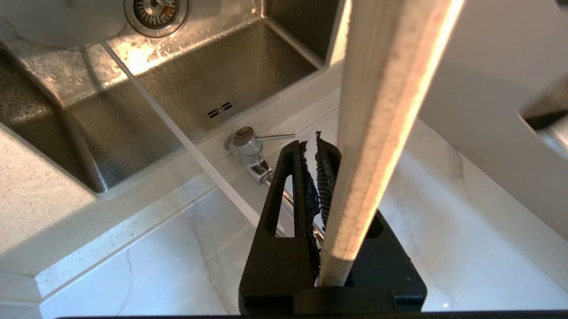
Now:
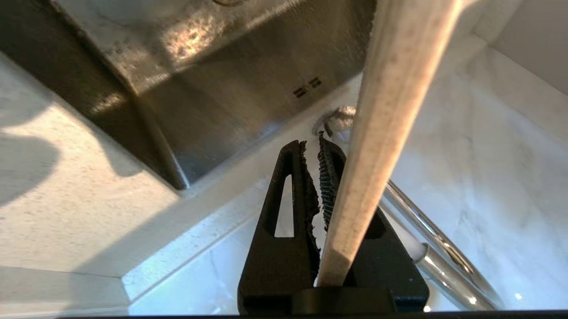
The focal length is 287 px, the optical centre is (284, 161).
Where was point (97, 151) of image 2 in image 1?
[15, 153]
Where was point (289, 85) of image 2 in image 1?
[205, 107]
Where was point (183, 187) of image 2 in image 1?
[102, 190]
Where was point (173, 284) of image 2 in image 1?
[88, 280]
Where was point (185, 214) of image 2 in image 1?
[103, 215]
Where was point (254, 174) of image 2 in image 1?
[171, 181]
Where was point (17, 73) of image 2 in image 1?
out of view
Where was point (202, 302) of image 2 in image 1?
[115, 295]
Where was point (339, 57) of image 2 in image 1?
[249, 86]
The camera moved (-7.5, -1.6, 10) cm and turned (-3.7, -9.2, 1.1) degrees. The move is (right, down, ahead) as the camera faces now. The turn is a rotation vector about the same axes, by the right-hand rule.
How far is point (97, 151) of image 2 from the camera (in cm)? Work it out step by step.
Same point in image 1: (15, 153)
Lens distortion: small
With the camera's turn undone = (15, 153) rotated by (3.7, 9.2, -1.1) degrees = (90, 141)
Shift in y = 141 - 151 = -10 px
Pixels from centre = 141 - 161 = -20 px
Depth = (focal length · move down - pixels from centre · move ahead) / shift = (287 · (-1.6) - (-20) · 10) / (-10) = (-459.2 - (-200)) / (-10) = -259.2 / (-10) = 25.9 cm
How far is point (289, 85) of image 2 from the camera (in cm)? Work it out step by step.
Same point in image 1: (205, 107)
Lens distortion: small
With the camera's turn undone = (205, 107) rotated by (3.7, 9.2, -1.1) degrees = (251, 91)
Shift in x = 251 - 289 = -38 px
Pixels from centre = 251 - 284 = -33 px
Depth = (focal length · move right - pixels from centre · move ahead) / shift = (287 · (-7.5) - (-33) · 10) / (-38) = (-2152.5 - (-330)) / (-38) = -1822.5 / (-38) = 48.0 cm
